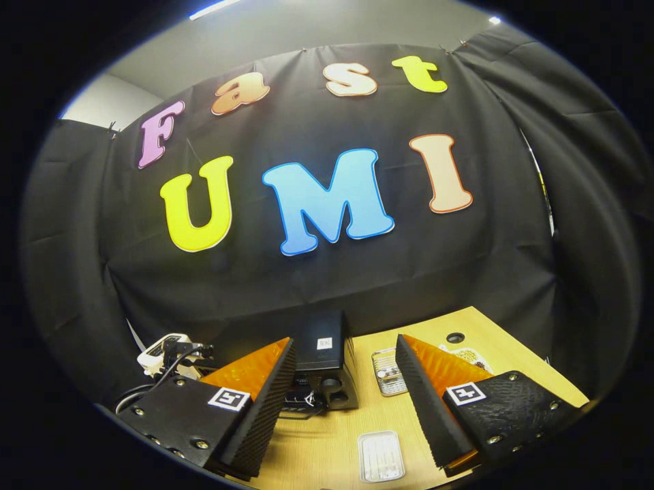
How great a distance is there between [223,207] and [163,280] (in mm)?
395

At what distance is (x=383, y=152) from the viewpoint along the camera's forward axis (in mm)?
561

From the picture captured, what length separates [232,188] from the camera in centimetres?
59.7

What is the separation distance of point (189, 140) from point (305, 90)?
44.3cm

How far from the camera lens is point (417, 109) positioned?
526 mm

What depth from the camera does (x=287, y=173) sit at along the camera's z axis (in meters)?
0.584

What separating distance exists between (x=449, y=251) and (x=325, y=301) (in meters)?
0.418

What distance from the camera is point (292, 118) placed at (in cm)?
55.7

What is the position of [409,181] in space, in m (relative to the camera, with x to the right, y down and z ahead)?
(0.235, -0.209, 0.568)

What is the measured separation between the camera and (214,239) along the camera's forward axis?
2.017ft

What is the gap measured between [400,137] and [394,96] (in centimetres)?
18.6

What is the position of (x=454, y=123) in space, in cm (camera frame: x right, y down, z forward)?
(41.1, -46.2, 52.0)

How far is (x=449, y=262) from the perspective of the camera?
59.2 centimetres

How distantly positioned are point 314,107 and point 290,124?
9.7 centimetres

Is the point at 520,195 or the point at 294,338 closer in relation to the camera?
the point at 294,338

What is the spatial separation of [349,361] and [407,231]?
42.0 centimetres

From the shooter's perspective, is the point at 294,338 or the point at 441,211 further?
the point at 441,211

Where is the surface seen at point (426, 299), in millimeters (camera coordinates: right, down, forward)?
(309, 193, 613)

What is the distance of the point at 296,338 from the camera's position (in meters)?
0.417

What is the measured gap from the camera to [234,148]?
577mm
